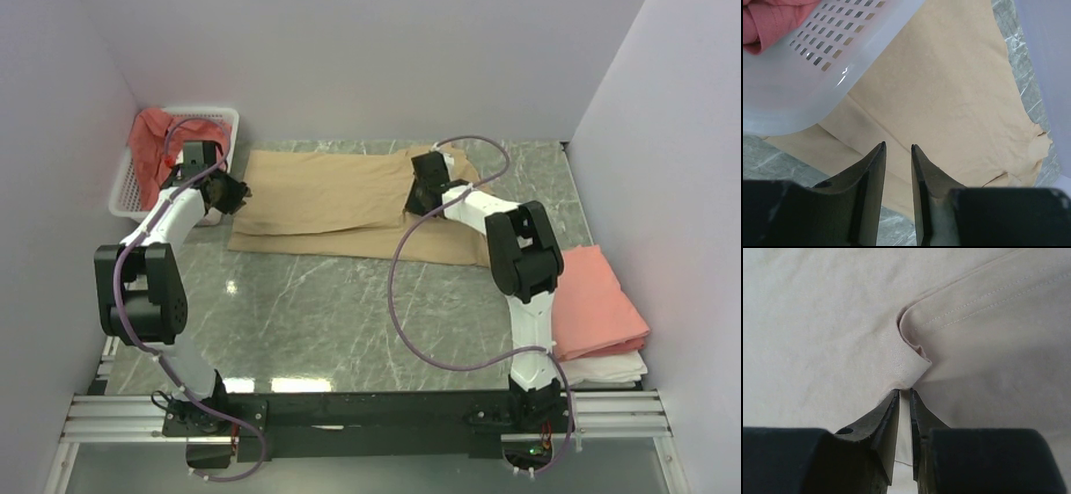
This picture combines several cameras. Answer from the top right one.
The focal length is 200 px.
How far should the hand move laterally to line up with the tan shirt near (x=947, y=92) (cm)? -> Probably 6.7 centimeters to the right.
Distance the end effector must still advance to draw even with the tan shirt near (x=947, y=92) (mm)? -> 152 millimeters.
